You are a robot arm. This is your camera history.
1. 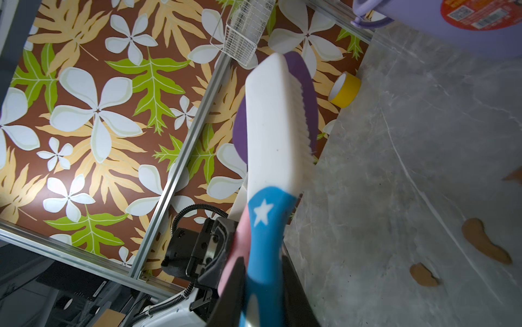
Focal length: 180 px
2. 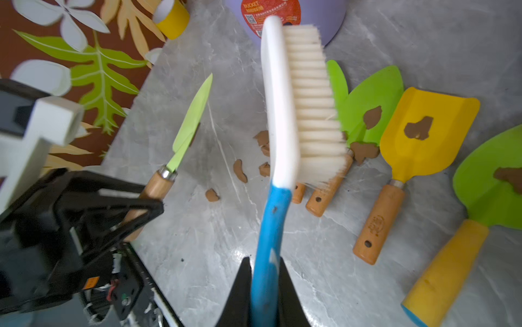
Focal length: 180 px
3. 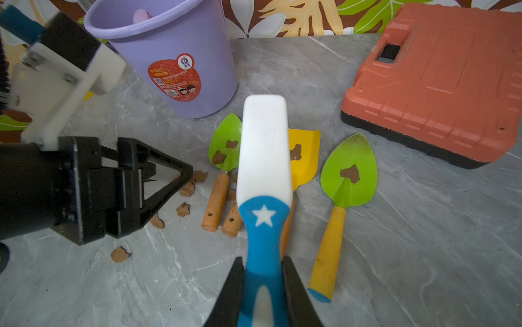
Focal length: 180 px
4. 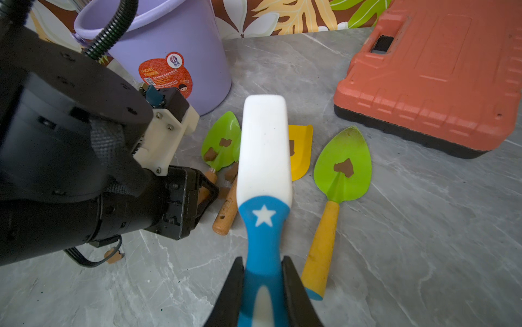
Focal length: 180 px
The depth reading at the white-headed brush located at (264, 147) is 0.122 meters.
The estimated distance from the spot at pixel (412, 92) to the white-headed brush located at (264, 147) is 0.233 meters.
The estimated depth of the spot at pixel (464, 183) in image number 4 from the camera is 0.223 meters.
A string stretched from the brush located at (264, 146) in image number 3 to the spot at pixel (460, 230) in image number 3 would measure 0.265 meters.
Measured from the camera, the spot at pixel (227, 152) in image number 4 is 0.319 meters away.
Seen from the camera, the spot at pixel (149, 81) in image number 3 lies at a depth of 0.304 meters.
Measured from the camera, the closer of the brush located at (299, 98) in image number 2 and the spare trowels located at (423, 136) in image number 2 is the brush.
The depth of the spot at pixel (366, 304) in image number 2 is 0.199 meters.
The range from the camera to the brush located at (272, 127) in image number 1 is 0.104 meters.
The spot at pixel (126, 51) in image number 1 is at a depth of 0.561 meters.
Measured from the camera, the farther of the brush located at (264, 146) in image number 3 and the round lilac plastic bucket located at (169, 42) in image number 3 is the round lilac plastic bucket.
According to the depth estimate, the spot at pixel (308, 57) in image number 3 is 0.415 meters from the camera.
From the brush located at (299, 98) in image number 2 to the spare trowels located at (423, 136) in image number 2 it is 0.202 meters.
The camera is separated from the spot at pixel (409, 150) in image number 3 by 0.271 meters.
